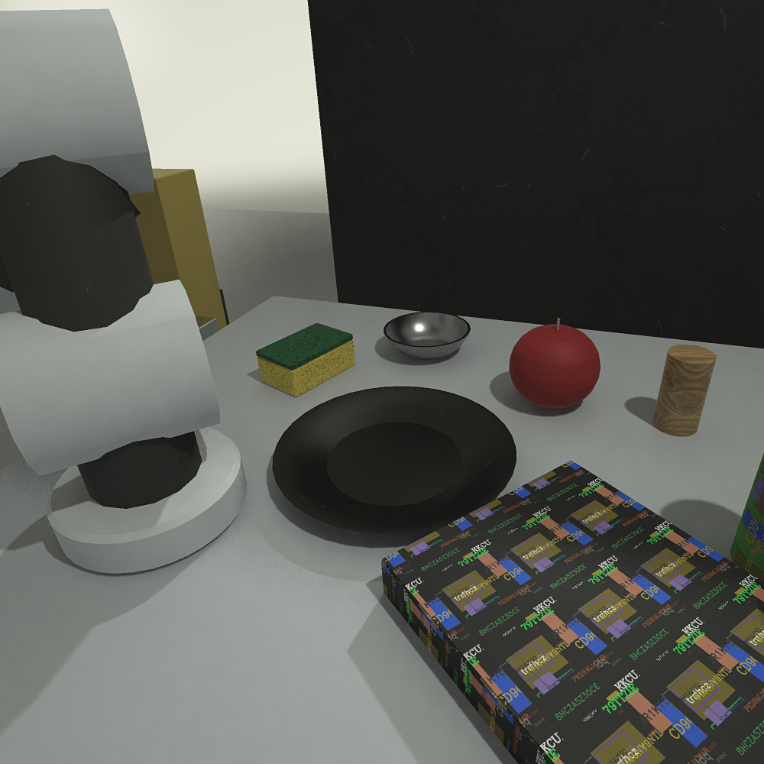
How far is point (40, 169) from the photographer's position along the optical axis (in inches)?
12.20

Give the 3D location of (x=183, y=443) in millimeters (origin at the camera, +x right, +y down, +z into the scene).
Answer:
(-139, 43, 391)

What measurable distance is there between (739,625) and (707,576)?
31 mm

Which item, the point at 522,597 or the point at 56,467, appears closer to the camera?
the point at 522,597

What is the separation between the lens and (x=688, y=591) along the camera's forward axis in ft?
0.996

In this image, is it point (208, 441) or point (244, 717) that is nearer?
point (244, 717)

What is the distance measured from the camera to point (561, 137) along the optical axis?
77.3 centimetres

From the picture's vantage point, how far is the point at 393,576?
0.326 m

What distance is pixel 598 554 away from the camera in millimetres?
330

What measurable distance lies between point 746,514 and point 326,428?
0.316m

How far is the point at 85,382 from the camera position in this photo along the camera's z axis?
1.057 ft

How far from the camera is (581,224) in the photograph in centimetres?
81.7

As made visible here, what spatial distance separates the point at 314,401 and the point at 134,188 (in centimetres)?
26.3

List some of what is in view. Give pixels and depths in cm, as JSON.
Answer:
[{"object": "plate", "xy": [394, 459], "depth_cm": 46.2}, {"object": "cylinder", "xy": [683, 390], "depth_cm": 45.3}]

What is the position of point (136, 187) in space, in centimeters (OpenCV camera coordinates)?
(-15.8, -12.5, 35.8)

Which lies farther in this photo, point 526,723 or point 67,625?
point 67,625

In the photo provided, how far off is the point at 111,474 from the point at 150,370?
3.30 inches

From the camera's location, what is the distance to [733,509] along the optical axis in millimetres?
396
